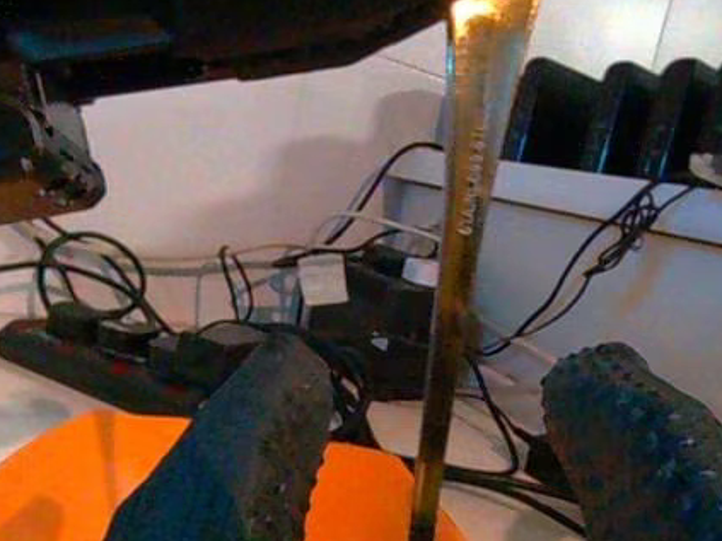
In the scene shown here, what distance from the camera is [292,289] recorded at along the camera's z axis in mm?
792

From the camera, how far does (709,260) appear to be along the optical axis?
47.6 cm

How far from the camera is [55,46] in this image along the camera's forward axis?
0.09m

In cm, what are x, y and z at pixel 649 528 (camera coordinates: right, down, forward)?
(3.1, 2.8, 7.1)

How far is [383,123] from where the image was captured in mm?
809

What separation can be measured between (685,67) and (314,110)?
37.9cm

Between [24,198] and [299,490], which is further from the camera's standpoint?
[24,198]

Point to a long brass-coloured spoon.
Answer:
(444, 354)

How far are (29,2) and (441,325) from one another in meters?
0.07

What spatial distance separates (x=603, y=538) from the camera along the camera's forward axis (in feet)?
0.27

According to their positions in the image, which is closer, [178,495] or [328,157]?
[178,495]

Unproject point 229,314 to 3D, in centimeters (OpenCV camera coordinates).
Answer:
(-14.6, 5.0, 76.3)

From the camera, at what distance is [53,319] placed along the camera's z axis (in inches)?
22.00

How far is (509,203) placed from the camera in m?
0.67

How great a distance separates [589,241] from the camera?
55.2 centimetres

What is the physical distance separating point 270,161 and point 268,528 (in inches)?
28.00

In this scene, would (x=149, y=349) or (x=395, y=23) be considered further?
(x=149, y=349)

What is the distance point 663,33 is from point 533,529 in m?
0.84
